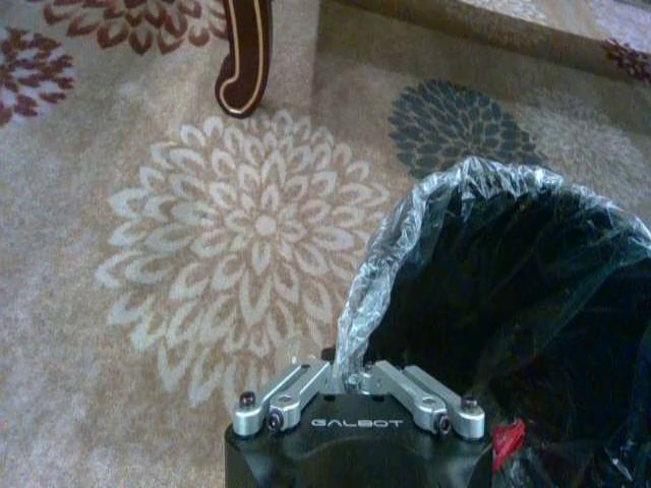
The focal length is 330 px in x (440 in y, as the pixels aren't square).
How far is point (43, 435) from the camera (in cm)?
33.4
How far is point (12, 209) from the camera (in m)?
0.440
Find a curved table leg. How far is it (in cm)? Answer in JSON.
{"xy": [244, 57], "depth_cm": 53.8}
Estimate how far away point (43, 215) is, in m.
0.444
